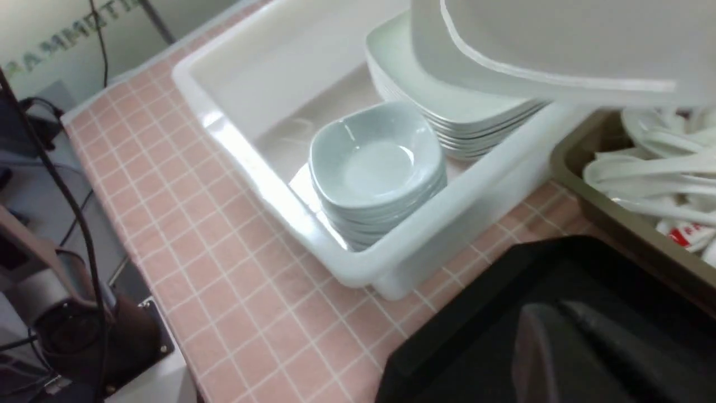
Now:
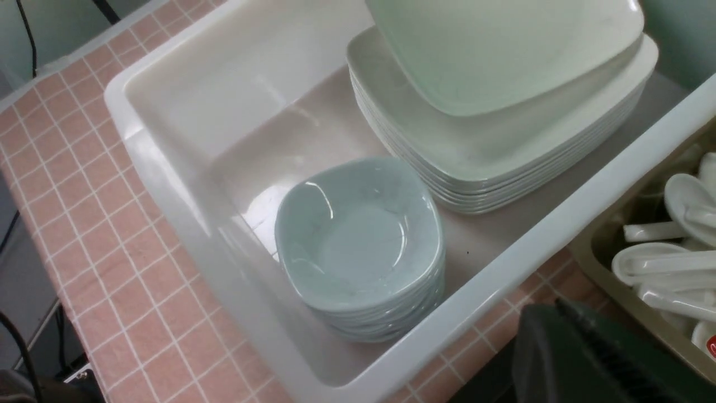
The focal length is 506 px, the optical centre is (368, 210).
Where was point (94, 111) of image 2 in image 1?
[155, 108]
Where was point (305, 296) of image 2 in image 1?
[334, 198]
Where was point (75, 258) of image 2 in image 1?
[140, 217]
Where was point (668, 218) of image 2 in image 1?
[631, 144]
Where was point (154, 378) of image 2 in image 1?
[207, 302]
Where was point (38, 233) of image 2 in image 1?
[109, 200]
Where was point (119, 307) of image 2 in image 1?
[177, 251]
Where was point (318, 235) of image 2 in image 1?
[344, 162]
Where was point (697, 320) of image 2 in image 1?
[660, 218]
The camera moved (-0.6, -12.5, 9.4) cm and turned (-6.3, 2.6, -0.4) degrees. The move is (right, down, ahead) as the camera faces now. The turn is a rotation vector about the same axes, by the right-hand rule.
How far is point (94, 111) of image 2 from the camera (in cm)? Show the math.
Match in image 1: (155, 108)
Lens distortion: small
Without the rotation = (155, 108) rotated by (6.3, -2.6, 0.4) degrees = (122, 44)
Disparity in y = 44 − 111 = -67 px
Pixels from centre = 44 − 210 = -166 px
Depth = (focal length × move down − pixels from centre × move ahead) ÷ disparity = (506 × (-12.5) − (-166) × 9.4) ÷ (-67) = (-6325 − (-1560.4)) ÷ (-67) = -4764.6 ÷ (-67) = 71.1 cm
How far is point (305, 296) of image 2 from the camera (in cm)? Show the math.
Match in image 1: (334, 198)
Lens distortion: small
Without the rotation = (334, 198) rotated by (6.3, -2.6, 0.4) degrees = (311, 141)
Disparity in y = 141 − 296 = -155 px
Pixels from centre = 141 − 210 = -69 px
Depth = (focal length × move down − pixels from centre × move ahead) ÷ disparity = (506 × (-12.5) − (-69) × 9.4) ÷ (-155) = (-6325 − (-648.6)) ÷ (-155) = -5676.4 ÷ (-155) = 36.6 cm
